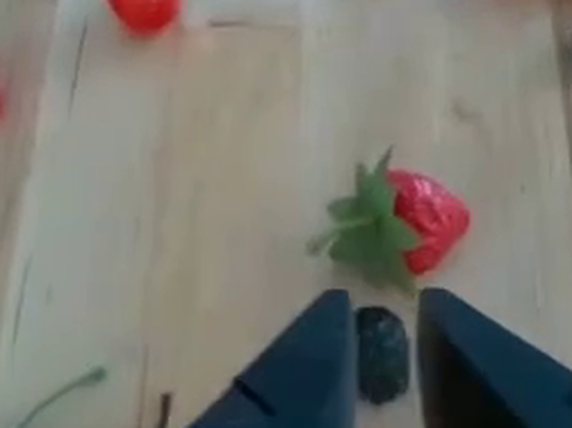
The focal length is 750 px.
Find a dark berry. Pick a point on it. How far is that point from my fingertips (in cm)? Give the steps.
Where the fingertips would meet: at (398, 334), depth ≈ 10.9 cm
Dark berry: at (381, 328), depth ≈ 20.8 cm
Ahead = object depth − fingertip depth = 20.8 − 10.9 = 9.9 cm
Right of the fingertips ≈ 0.5 cm
Down from the fingertips ≈ 1.5 cm
Total distance = √(ahead² + right² + down²) = √(9.9² + 0.5² + 1.5²) = 10.0 cm
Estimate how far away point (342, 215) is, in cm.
22.5
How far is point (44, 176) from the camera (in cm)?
24.4
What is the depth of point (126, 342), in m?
0.222
